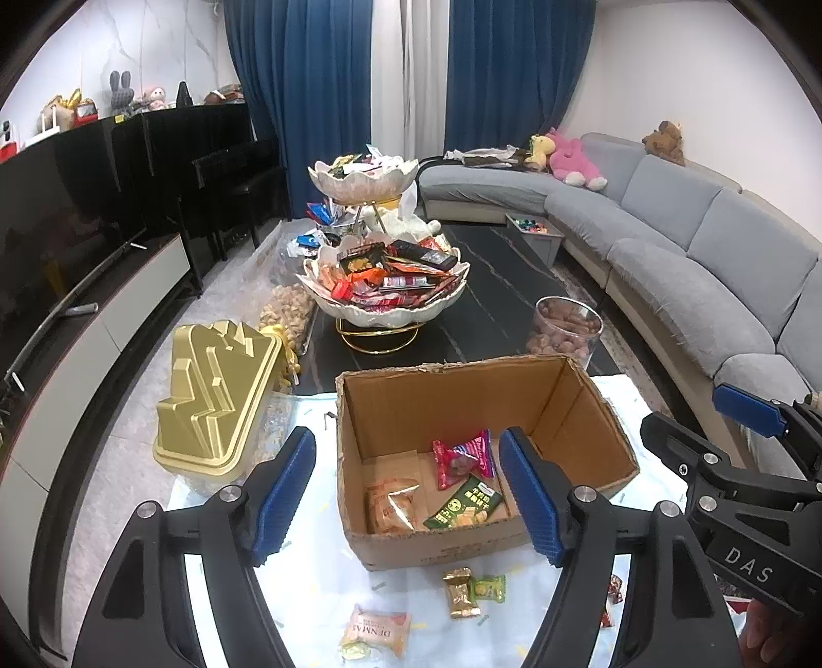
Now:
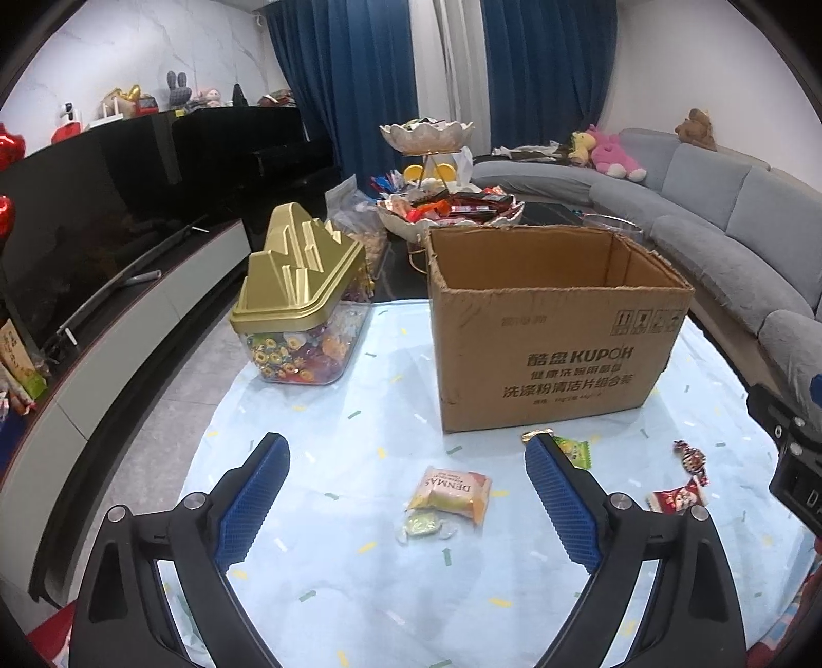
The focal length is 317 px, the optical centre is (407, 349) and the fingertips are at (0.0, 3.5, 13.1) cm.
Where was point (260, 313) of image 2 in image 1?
[178, 460]
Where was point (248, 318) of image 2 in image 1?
[167, 462]
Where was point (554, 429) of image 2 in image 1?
[471, 567]
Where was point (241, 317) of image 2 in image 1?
[160, 458]
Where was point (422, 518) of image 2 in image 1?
[354, 648]
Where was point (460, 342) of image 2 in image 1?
[370, 553]
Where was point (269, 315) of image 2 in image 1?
[188, 465]
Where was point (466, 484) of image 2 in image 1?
[386, 629]
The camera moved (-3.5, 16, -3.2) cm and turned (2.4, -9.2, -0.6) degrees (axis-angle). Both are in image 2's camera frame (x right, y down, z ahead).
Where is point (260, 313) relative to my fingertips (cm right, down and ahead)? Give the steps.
Match in image 1: (178, 460)
Lens distortion: too large to triangulate
Depth by eye ≈ 30.7 cm
Right of the camera ≈ -15.5 cm
Down from the camera ≈ -3.8 cm
Offset = (right, down, depth) - fingertips = (-15.5, -3.8, 30.7) - (0.0, 3.5, 13.1) = (-15.5, -7.3, 17.6) cm
Between the fingers? no
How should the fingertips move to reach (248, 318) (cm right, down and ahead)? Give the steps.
Match in image 1: (167, 462)
Lens distortion: too large to triangulate
Depth by eye ≈ 30.8 cm
Right of the camera ≈ -17.0 cm
Down from the camera ≈ -3.3 cm
Offset = (right, down, depth) - fingertips = (-17.0, -3.3, 30.8) - (0.0, 3.5, 13.1) = (-17.0, -6.8, 17.7) cm
Between the fingers? no
